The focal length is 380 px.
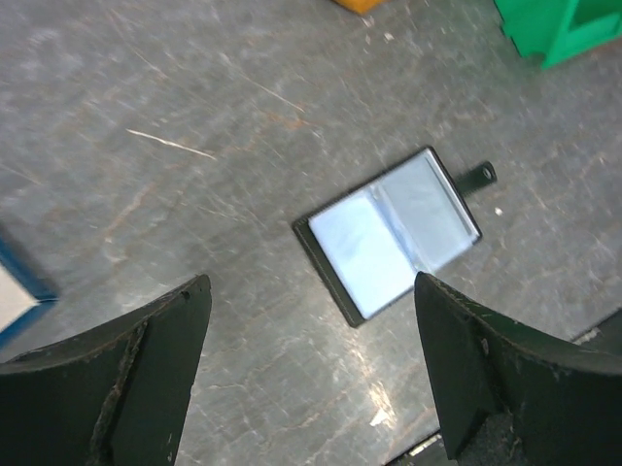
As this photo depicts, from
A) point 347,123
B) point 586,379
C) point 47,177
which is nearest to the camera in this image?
point 586,379

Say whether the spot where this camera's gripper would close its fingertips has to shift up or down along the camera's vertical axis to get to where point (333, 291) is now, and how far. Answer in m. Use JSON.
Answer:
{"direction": "down", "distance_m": 0.029}

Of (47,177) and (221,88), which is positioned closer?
(47,177)

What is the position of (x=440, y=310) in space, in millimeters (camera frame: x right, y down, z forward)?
(39, 24, 118)

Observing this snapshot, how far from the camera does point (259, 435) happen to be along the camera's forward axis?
29.4 cm

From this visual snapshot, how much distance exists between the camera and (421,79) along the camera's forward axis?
0.374 metres

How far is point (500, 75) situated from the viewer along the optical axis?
0.400 metres

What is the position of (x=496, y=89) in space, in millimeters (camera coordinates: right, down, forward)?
(188, -152, 397)

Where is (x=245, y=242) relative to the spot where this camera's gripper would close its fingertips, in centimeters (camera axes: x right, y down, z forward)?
(-5.6, -1.3, 16.1)

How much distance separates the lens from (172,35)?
31.6cm

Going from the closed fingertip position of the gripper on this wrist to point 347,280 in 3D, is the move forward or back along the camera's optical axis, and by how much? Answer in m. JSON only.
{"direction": "forward", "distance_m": 0.171}

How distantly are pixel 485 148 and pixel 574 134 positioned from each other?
4.83 inches

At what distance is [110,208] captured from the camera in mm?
287

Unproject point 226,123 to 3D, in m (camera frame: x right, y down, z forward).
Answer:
(-0.075, -0.092, 0.318)

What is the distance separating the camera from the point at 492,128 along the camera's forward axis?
0.389 metres

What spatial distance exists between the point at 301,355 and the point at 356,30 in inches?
11.92

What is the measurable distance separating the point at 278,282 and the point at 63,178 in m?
0.180

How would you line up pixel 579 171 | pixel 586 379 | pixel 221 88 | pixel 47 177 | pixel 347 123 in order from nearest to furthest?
pixel 586 379, pixel 47 177, pixel 221 88, pixel 347 123, pixel 579 171

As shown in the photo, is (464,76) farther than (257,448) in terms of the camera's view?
Yes

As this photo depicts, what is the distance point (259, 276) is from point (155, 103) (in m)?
0.163

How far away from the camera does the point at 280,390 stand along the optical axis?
0.992 ft

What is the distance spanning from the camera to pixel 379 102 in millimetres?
358

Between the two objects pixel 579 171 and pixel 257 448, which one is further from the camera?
pixel 579 171

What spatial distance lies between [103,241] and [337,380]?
21.4cm

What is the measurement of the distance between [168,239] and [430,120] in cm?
26.4

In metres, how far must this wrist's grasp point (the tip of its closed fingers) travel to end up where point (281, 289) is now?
0.168

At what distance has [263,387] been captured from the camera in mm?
300
